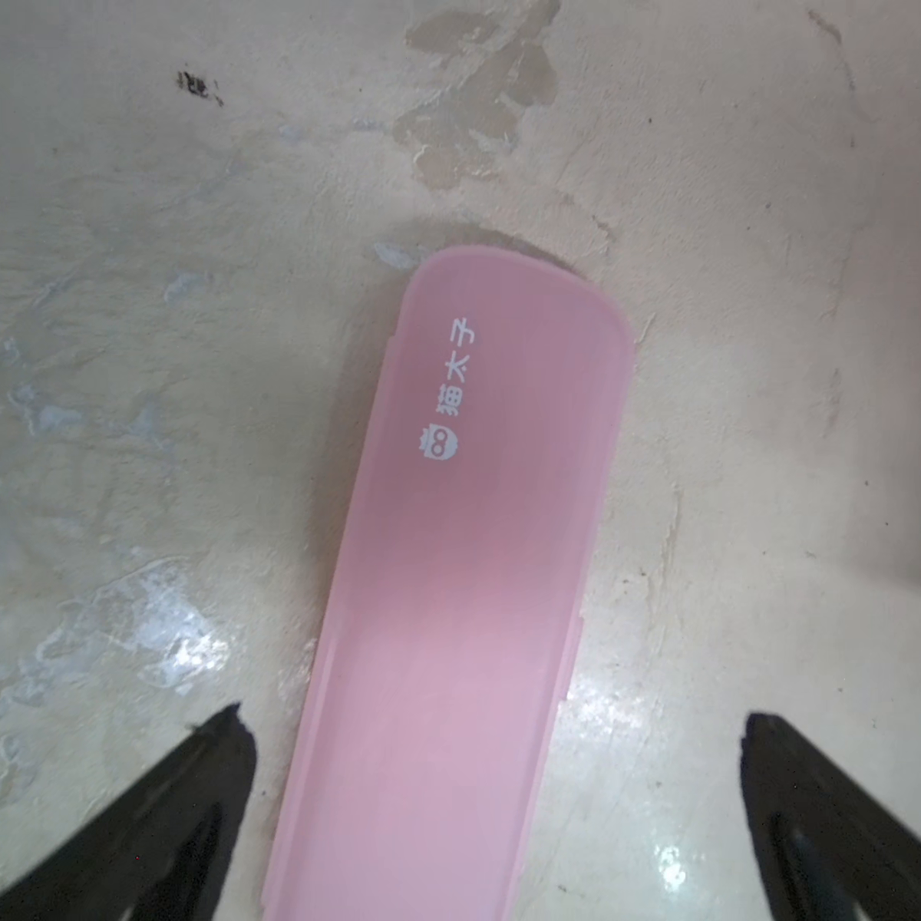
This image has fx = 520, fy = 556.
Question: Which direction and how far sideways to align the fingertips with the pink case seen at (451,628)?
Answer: My estimate is 1.6 centimeters left.

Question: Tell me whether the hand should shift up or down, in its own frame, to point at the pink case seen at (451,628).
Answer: Shift down.

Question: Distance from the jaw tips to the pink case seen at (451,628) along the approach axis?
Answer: I'd say 4.9 centimeters.

